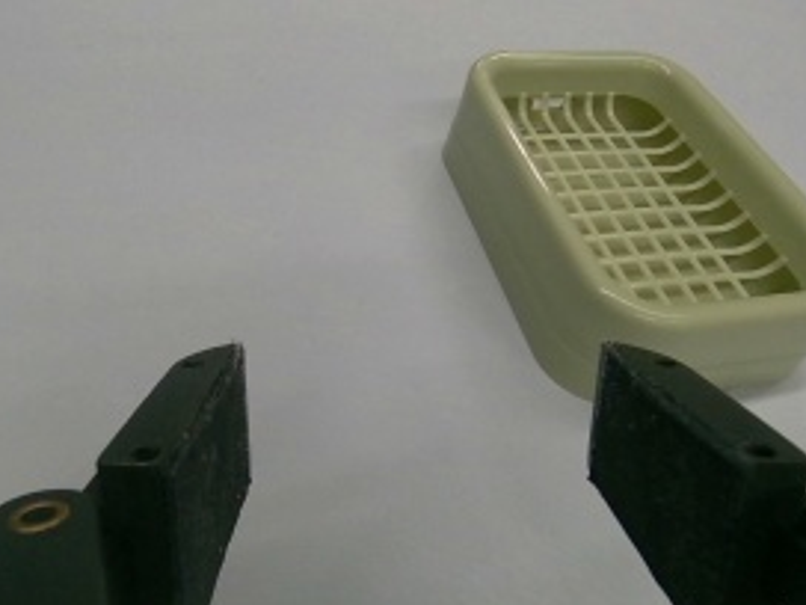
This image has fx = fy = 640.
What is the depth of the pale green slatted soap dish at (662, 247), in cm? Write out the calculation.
Actual span ≈ 12.9 cm
Opposite edges: (475, 66), (766, 382)
Apparent span = √((766 - 475)² + (382 - 66)²) = 430 px
Distance = focal length × actual span / apparent span = 640 × 12.9 / 430 = 19.2 cm
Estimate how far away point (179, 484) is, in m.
0.07
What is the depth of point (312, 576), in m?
0.14
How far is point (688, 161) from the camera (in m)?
0.21
